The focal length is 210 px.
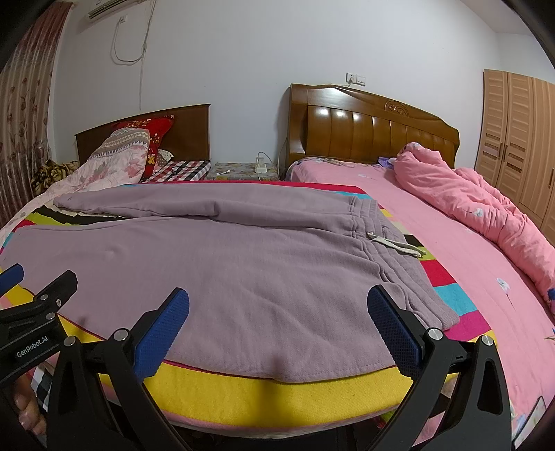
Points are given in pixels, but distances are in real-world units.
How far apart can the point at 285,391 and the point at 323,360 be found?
4.3 centimetres

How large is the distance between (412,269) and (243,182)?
44.3 centimetres

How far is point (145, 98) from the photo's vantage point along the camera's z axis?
4.187ft

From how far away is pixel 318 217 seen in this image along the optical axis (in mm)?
351

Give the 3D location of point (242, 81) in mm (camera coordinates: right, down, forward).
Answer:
(-281, -1147, 1339)

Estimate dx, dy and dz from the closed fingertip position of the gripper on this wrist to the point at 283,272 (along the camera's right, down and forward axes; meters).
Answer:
(0.004, 0.015, 0.131)

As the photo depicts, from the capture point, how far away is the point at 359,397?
0.128 metres

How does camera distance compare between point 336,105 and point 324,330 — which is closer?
point 324,330

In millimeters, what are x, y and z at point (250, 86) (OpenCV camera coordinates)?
(-225, -1111, 1367)

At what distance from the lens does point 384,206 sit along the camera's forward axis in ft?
2.553

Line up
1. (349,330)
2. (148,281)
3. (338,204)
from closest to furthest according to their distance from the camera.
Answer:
(349,330), (148,281), (338,204)

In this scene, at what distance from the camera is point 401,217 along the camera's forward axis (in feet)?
2.257

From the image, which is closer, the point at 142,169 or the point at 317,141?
the point at 142,169

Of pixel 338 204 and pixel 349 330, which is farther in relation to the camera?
pixel 338 204

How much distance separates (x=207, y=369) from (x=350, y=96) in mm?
1803

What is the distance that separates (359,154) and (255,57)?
3.728 ft

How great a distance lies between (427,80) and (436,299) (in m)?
2.262

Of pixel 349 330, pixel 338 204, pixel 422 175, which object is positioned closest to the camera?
pixel 349 330

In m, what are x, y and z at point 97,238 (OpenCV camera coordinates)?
(-0.342, 0.014, 0.293)

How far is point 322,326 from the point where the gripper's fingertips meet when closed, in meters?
0.093

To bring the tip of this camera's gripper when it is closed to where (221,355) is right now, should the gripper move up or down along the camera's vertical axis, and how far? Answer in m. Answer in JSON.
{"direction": "down", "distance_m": 0.072}

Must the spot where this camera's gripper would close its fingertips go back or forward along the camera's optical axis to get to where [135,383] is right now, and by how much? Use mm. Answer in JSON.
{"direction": "back", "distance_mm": 90}

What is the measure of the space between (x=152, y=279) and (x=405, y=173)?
1.239 m

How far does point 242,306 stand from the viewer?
21.1 centimetres

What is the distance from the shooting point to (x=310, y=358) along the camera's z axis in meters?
0.160

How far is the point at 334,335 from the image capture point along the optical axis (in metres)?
0.181

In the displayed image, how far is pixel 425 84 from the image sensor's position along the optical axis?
1.330 meters
